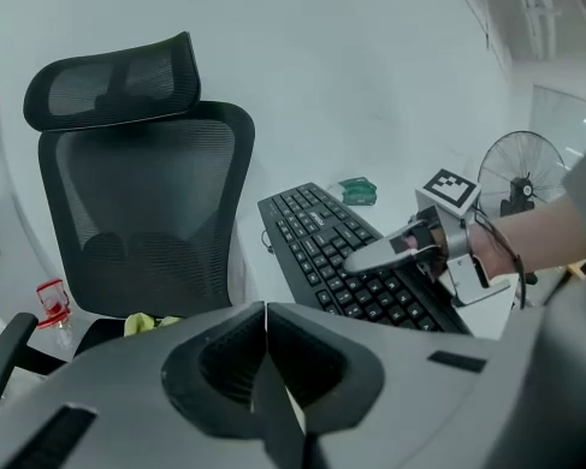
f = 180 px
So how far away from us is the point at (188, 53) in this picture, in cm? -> 15.8cm
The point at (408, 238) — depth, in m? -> 0.214m
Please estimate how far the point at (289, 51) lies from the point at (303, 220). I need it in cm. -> 47.0cm
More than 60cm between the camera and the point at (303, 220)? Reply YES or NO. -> NO
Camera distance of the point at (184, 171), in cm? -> 30.9cm
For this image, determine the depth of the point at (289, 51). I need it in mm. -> 350mm
